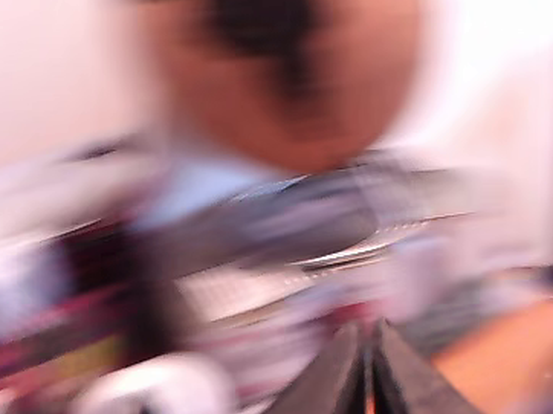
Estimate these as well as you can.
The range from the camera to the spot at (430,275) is 54 centimeters.
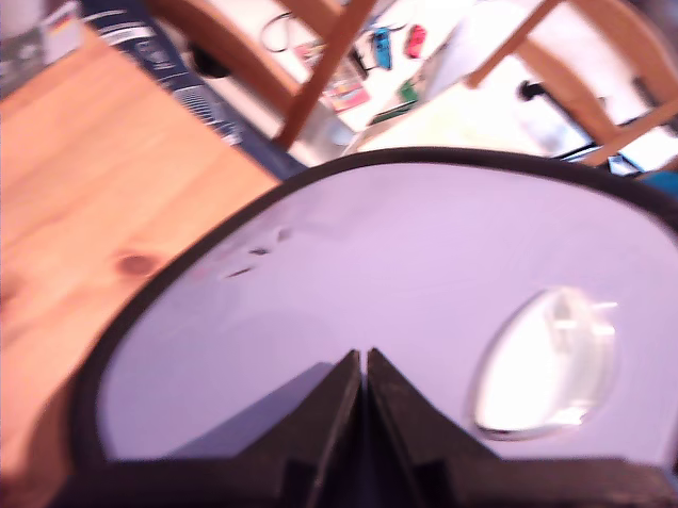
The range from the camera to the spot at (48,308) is 37 centimeters.
